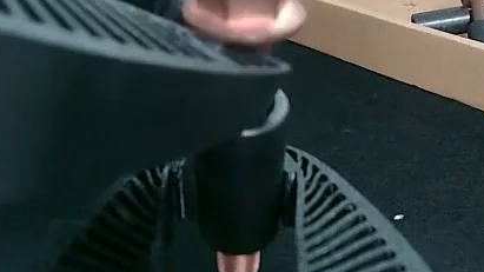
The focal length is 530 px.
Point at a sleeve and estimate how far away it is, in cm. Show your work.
Pixel: (233, 186)
Opposite edges: (192, 169), (283, 175)
Apparent span = √((283 - 192)² + (175 - 169)²) = 91 px
Physical span ≈ 2.0 cm
Distance from the camera = focal length · physical span / apparent span = 530 · 2.0 / 91 = 11.6 cm
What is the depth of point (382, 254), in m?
0.091
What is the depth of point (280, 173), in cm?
11.6
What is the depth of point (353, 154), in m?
0.273
